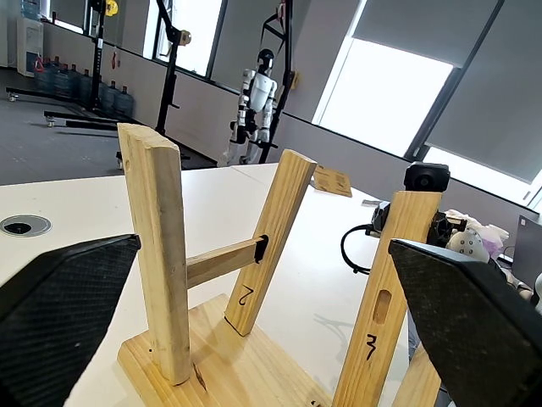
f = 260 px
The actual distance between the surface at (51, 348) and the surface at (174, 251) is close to 4.3 inches.
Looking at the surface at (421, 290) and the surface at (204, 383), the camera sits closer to the surface at (421, 290).
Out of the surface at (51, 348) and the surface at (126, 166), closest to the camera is the surface at (51, 348).
